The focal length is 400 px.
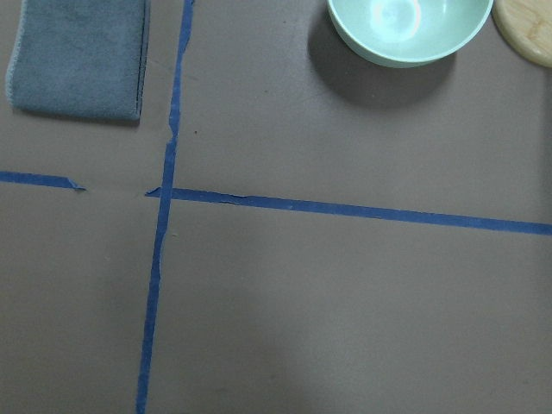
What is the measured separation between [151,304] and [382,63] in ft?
0.949

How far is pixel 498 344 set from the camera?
1.177 feet

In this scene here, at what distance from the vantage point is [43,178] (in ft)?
1.184

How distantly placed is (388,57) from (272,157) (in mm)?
127

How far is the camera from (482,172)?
363 millimetres

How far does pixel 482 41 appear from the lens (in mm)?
368

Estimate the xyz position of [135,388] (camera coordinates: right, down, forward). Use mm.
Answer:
(-126, 163, 355)

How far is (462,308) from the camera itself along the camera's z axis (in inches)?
14.15

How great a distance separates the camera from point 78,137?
0.362m

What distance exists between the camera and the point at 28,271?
1.176 feet

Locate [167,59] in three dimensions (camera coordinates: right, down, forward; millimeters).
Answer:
(-100, -134, 365)

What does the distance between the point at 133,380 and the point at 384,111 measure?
0.332 m

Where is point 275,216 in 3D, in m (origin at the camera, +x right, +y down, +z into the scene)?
(-0.001, 0.010, 0.361)

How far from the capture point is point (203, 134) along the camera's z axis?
14.29 inches

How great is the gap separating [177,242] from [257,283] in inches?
3.19

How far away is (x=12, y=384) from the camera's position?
355 millimetres

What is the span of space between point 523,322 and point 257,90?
1.050ft

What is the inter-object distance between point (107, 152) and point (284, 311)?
0.707 feet
